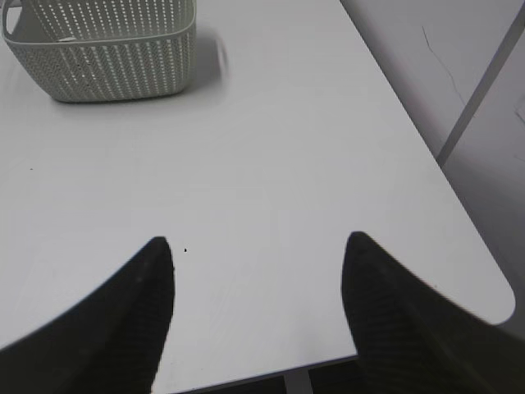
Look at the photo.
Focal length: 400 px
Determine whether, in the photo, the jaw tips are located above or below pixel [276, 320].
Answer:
Above
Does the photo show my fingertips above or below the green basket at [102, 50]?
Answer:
Below
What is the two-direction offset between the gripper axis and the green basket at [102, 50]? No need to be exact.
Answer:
157 mm to the left / 23 mm up
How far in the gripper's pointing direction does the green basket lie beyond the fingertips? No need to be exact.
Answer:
About 345 mm
